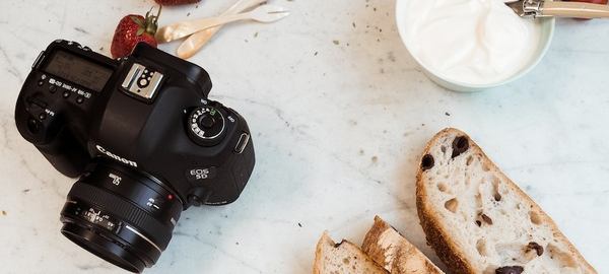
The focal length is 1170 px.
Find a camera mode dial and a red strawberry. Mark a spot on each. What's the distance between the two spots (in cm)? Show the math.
Camera mode dial: at (206, 125), depth: about 72.1 cm
Red strawberry: at (134, 32), depth: about 83.9 cm
Gap in the image plane: about 9.1 cm
Depth gap = 83.9 - 72.1 = 11.8 cm
Straight-line distance = sqrt(gap in the image plane^2 + depth gap^2) = sqrt(9.1^2 + 11.8^2) = 14.9 cm
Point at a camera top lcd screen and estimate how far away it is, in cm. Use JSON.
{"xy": [78, 70], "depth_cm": 73.3}
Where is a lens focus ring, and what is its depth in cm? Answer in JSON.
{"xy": [124, 211], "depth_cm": 73.8}
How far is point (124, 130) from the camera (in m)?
0.71
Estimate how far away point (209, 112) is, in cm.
72.4
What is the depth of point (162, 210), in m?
0.75
